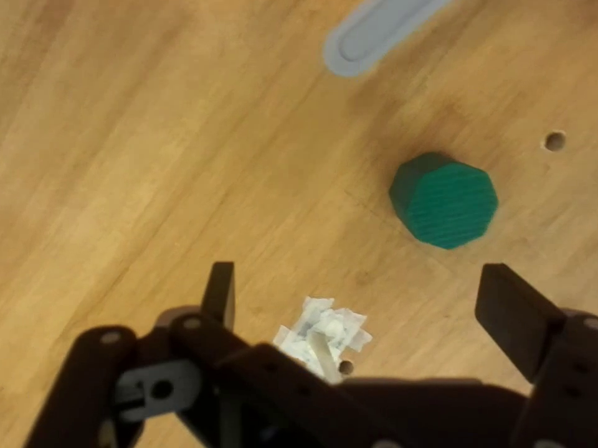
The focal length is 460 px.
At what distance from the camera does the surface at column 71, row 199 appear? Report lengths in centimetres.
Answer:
23.8cm
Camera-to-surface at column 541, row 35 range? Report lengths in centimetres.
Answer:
21.8cm
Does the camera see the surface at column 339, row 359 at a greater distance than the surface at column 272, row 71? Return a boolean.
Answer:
True
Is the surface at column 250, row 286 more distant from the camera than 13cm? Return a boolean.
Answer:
True
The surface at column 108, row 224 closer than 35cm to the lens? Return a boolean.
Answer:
True
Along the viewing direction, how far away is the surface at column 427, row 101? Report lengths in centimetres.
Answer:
22.6cm
